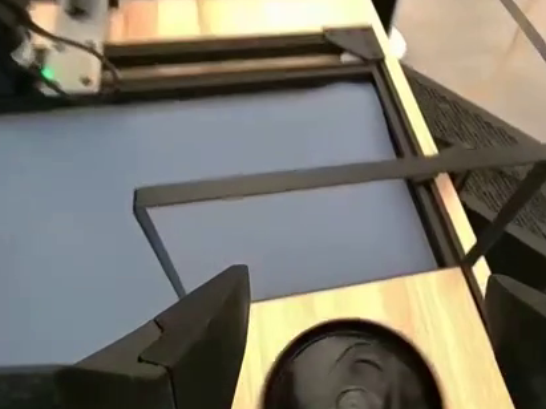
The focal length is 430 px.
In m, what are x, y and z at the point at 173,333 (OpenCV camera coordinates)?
(-0.016, 0.021, 0.072)

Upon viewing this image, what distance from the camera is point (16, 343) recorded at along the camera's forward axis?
1.102ft

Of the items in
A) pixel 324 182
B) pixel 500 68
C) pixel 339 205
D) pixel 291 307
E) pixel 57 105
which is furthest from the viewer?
pixel 500 68

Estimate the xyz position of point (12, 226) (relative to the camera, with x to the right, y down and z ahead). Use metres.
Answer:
(-0.215, 0.019, 0.392)

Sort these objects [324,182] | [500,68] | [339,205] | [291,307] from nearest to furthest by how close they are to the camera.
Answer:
1. [324,182]
2. [291,307]
3. [339,205]
4. [500,68]

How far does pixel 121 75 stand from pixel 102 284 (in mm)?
226

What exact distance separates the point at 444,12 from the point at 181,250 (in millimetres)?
2052

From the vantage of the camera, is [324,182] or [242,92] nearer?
[324,182]

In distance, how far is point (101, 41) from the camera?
1.579ft

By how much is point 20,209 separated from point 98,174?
0.07 metres

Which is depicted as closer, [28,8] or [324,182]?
[324,182]

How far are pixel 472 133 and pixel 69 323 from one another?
73.8 centimetres

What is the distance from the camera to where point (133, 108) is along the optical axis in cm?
46.2

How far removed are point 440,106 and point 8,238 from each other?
0.74 m

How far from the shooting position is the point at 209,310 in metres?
0.08

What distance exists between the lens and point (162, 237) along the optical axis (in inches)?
15.01

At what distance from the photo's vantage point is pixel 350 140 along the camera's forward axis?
0.43m

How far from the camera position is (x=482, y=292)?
296 mm

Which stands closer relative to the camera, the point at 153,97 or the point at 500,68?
the point at 153,97

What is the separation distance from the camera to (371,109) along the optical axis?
1.494ft

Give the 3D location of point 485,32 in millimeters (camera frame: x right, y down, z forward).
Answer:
(972, -790, 1880)

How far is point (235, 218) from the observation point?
1.277 ft

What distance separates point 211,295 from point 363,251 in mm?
294
